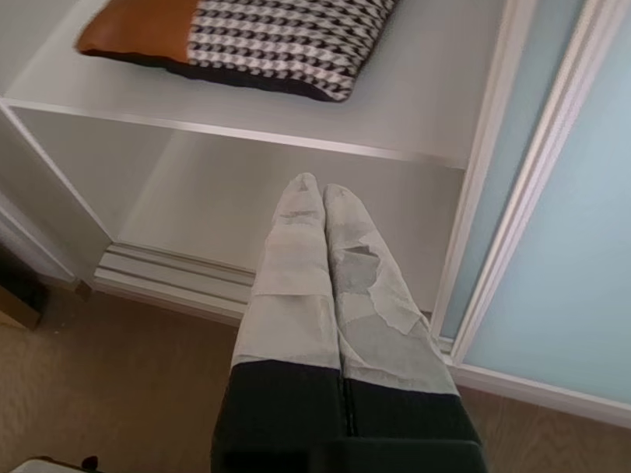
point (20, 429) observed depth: 1043 millimeters
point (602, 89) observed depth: 375 millimeters
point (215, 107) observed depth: 709 millimeters
